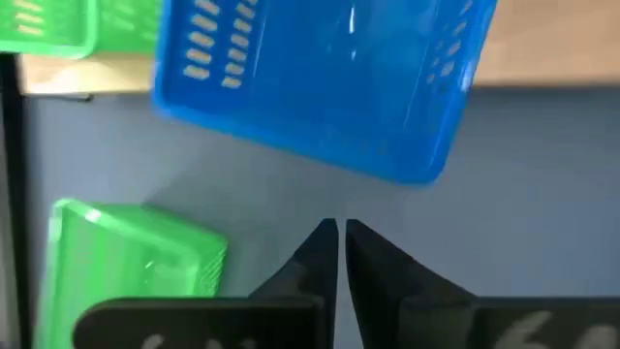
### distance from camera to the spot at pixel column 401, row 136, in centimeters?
16.5

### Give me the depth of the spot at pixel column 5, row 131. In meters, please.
0.270

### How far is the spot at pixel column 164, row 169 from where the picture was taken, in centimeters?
24.1

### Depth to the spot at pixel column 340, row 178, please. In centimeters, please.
20.8

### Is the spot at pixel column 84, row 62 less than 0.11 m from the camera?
no

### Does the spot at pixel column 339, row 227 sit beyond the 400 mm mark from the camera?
no

